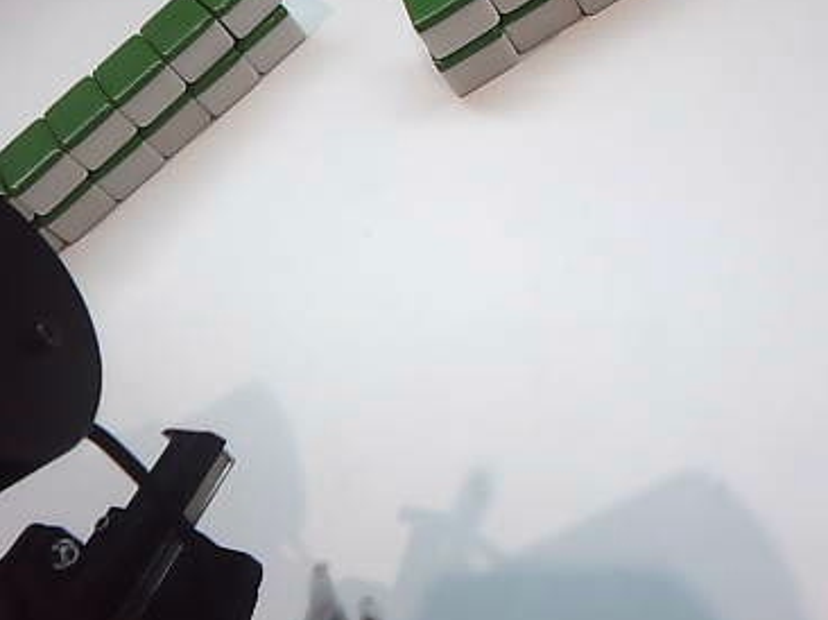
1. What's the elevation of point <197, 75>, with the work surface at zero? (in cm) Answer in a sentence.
It's 2.5 cm up.
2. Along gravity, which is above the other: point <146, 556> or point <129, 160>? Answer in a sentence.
It's point <146, 556>.
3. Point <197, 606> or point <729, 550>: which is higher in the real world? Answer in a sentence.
It's point <197, 606>.
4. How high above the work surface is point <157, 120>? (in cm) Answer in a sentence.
Its height is 2.1 cm.
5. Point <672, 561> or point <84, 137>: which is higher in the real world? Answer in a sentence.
It's point <84, 137>.
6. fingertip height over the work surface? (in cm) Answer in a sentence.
I'd estimate 20.0 cm.
